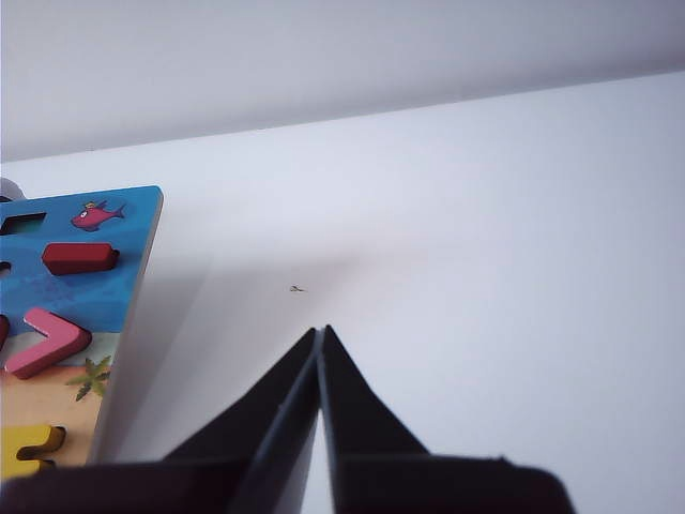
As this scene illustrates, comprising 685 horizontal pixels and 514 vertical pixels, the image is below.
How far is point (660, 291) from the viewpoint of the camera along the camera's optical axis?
25.4cm

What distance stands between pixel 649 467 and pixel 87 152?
59.7cm

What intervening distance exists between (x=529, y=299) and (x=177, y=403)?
0.19 m

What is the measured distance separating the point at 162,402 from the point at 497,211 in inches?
9.45

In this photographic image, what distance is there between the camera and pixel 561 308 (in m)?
0.25

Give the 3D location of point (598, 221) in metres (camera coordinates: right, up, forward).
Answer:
(0.160, 0.022, 0.312)

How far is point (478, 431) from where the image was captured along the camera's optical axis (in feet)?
0.66

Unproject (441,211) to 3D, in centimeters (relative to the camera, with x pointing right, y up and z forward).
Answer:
(6.6, 3.1, 34.7)

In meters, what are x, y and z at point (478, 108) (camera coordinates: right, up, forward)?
(0.134, 0.150, 0.501)

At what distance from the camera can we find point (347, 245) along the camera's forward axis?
1.070ft

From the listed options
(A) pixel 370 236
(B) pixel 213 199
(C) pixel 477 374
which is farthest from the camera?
(B) pixel 213 199

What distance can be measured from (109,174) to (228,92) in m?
0.15

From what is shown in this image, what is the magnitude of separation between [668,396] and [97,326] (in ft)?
0.83

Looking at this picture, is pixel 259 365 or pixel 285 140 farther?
pixel 285 140

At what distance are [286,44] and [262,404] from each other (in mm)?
498

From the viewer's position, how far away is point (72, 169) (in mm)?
522

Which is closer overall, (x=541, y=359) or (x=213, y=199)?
(x=541, y=359)

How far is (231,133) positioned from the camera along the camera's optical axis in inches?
22.39

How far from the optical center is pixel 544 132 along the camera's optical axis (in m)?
0.43

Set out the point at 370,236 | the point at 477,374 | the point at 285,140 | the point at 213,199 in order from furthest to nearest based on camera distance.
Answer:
the point at 285,140 > the point at 213,199 > the point at 370,236 > the point at 477,374

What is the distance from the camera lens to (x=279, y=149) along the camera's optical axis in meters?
0.48

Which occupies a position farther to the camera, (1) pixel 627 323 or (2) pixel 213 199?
(2) pixel 213 199

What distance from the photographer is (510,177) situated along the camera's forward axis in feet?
1.23
